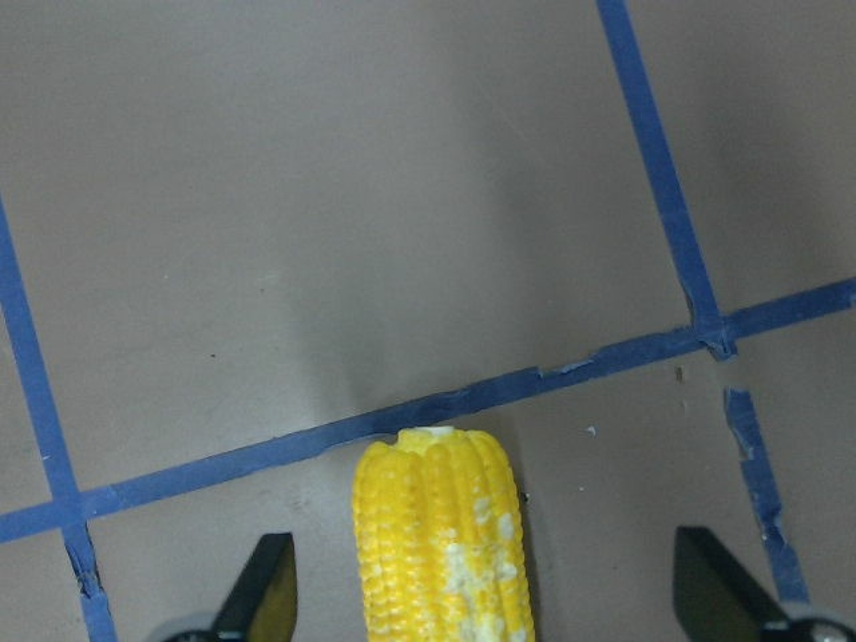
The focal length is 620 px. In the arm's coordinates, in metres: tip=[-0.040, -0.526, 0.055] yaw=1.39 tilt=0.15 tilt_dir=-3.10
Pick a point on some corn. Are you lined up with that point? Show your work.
Corn: pixel (438, 531)
Going straight down, the gripper lands at: (477, 531)
Error right in the picture ≈ -0.011 m
Error up in the picture ≈ 0.001 m
Picture right, in the arm's axes = (cos(yaw), sin(yaw)) = (cos(1.39), sin(1.39)) = (0.180, 0.984)
Picture up, in the arm's axes = (-sin(yaw), cos(yaw)) = (-0.984, 0.180)
Move = error right × picture right + error up × picture up = -0.011 × (0.180, 0.984) + 0.001 × (-0.984, 0.180) = (-0.003, -0.011) m
Goal = tip + move = (-0.040, -0.526) + (-0.003, -0.011) = (-0.043, -0.537) m
Length of the move = √((-0.003)² + (-0.011)²) = 0.011 m
Lined up (within 0.02 m)? 0.011 < 0.02, so yes
